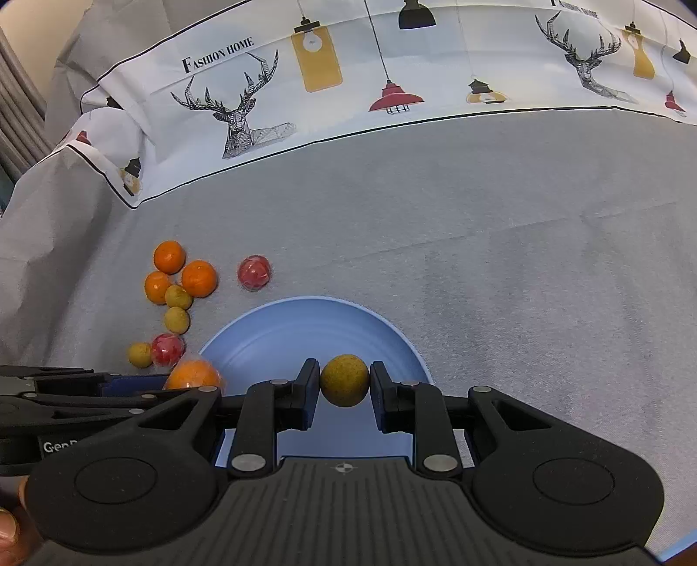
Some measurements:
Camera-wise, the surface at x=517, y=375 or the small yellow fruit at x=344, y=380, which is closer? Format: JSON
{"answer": "small yellow fruit at x=344, y=380"}
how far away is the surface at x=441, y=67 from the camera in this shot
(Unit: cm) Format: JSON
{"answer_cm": 40.7}
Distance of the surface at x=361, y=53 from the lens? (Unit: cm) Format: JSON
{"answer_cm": 41.1}
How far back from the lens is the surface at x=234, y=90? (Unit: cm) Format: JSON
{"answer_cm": 45.2}
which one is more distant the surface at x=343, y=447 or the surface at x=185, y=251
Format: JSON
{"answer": "surface at x=185, y=251"}
